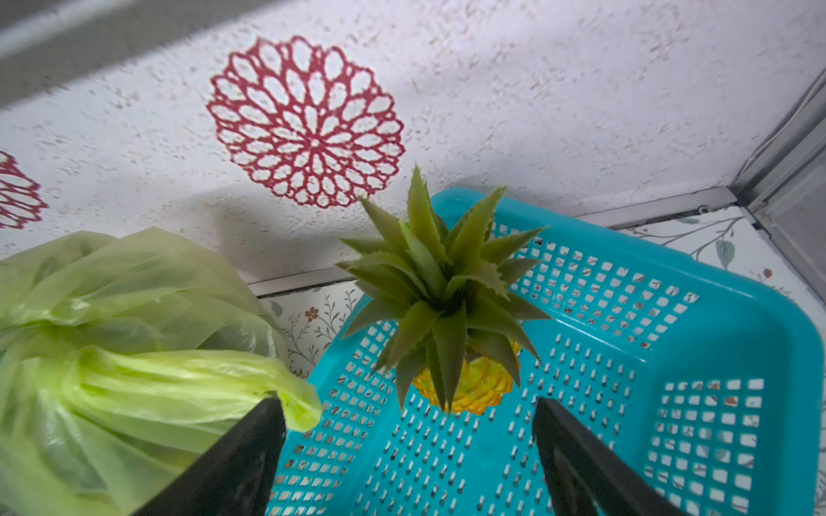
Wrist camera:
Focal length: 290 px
In the pointing direction, the distance still to close between the jaws and the plastic bag at (113, 414) is 3.8 cm.
Relative to the gripper, the plastic bag at (113, 414) is on the left.
